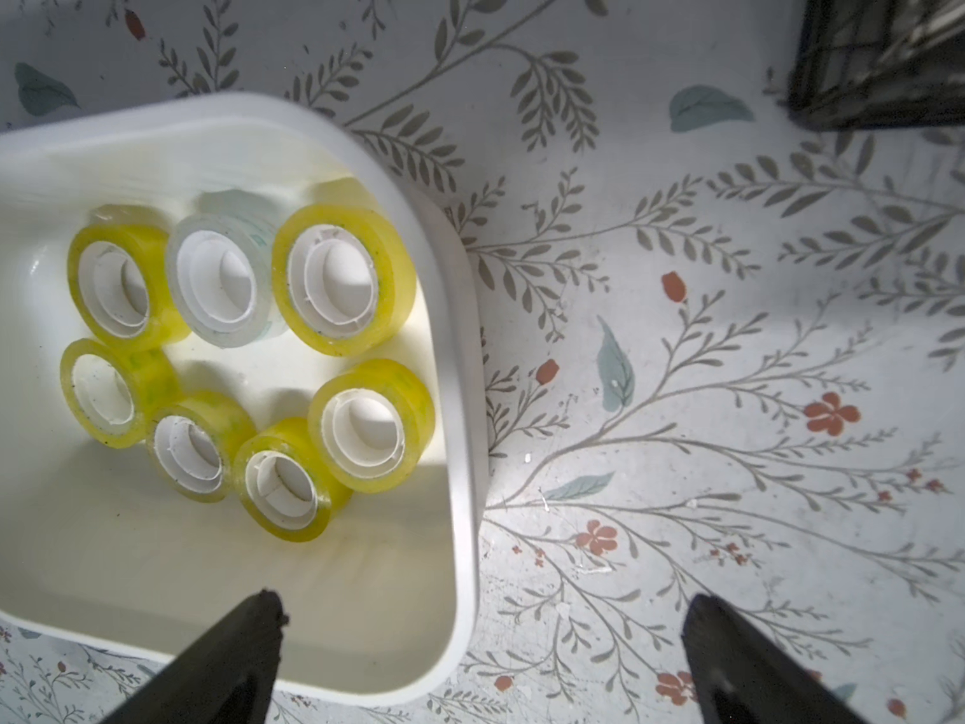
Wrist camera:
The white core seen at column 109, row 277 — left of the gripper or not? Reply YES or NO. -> YES
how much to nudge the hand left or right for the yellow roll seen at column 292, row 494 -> Left by 9.5 centimeters
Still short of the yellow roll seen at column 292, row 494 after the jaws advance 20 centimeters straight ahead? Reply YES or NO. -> NO
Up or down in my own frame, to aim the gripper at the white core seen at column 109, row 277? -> Up
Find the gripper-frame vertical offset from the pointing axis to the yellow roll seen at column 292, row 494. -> Down by 5.0 centimeters
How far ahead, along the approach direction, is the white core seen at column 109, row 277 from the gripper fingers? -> 11.6 centimeters
